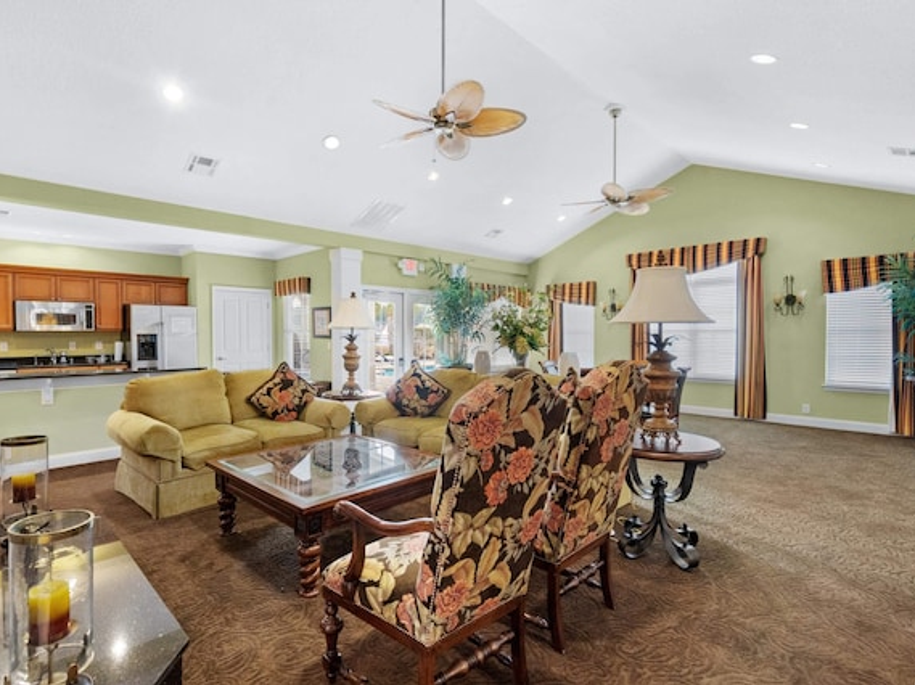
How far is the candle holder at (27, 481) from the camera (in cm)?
187.6
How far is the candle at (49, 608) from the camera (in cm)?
103.7
